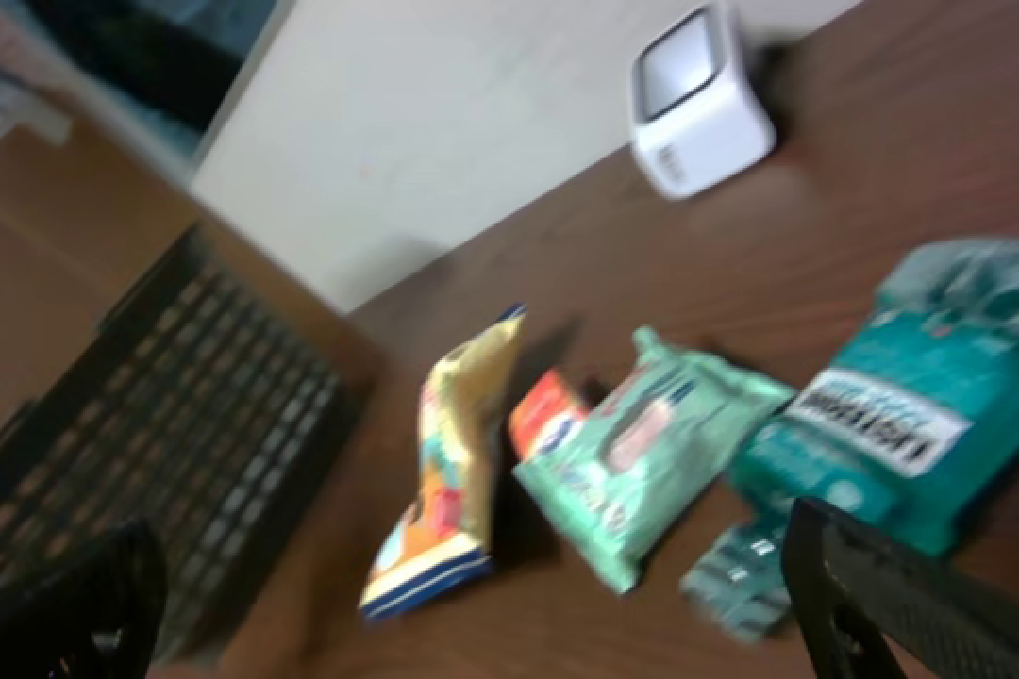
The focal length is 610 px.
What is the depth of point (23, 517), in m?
0.499
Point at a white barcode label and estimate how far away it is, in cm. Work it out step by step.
Location: (872, 414)
Endpoints: (811, 382), (943, 452)
Apparent size = √((943 - 811)² + (452 - 382)²) = 149 px
Real size ≈ 5.3 cm
Distance = focal length × real size / apparent size = 610 × 5.3 / 149 = 21.7 cm
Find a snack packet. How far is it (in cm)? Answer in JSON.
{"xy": [433, 557], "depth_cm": 33.7}
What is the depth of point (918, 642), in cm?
6.7
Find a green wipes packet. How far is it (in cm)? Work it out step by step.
Location: (612, 483)
Endpoints: (567, 534), (715, 357)
Apparent size = √((715 - 567)² + (534 - 357)²) = 231 px
Real size ≈ 11.4 cm
Distance = focal length × real size / apparent size = 610 × 11.4 / 231 = 30.1 cm
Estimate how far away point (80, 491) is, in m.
0.526
